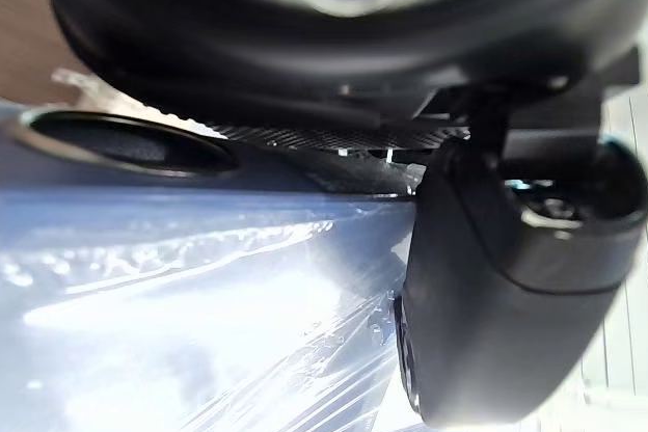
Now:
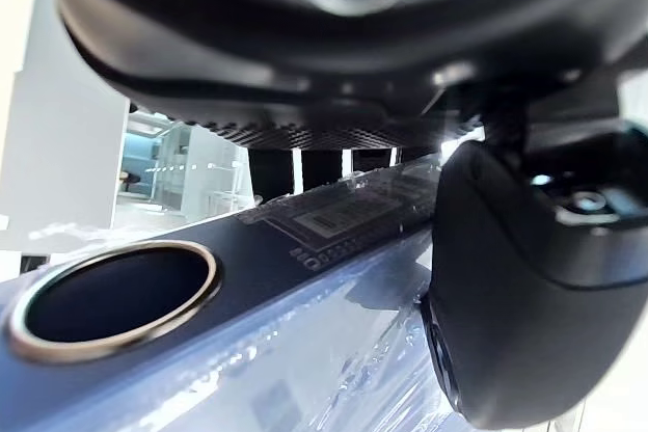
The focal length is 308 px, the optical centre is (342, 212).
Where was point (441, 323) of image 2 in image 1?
on the gripper
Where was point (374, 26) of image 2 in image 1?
on the gripper
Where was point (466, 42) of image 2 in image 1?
on the gripper
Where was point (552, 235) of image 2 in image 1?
on the gripper
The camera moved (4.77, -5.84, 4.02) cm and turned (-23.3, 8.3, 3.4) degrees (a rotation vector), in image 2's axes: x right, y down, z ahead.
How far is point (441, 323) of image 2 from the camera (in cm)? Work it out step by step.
Match in image 1: it moves with the camera, so can't triangulate
Depth by eye ~ 7.0 cm
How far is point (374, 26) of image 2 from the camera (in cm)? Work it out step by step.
Match in image 1: it moves with the camera, so can't triangulate
Depth by eye ~ 4.4 cm
